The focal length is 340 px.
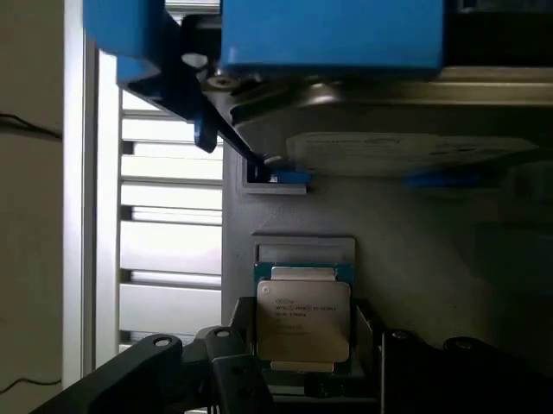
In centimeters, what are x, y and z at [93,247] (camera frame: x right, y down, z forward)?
(-11.2, 2.2, 20.7)

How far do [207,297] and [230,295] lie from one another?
1.7cm

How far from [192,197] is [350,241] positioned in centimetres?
9.4

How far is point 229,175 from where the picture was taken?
0.193 metres

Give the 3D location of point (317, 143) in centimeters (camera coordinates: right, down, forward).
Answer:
(1.0, -1.6, 8.3)

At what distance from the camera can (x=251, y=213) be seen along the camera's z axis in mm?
192

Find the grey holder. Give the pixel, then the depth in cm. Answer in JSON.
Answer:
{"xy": [303, 249], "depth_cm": 18.1}

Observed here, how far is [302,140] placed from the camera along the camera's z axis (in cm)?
7.9

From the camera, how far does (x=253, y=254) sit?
0.182m

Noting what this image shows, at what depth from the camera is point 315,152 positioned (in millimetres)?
98

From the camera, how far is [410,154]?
0.320 ft

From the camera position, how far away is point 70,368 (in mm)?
208

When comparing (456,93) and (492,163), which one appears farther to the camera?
(492,163)

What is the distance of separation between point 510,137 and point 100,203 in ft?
0.673

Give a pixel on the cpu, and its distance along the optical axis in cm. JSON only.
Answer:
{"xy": [303, 319], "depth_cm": 14.1}

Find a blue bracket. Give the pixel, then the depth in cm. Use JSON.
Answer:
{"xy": [328, 34], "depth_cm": 3.7}

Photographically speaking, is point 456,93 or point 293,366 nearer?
point 456,93

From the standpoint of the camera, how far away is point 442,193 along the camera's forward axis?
186mm

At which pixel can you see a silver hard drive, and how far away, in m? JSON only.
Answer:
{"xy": [390, 147], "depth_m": 0.084}

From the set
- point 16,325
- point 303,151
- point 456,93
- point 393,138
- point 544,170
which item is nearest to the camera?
point 456,93
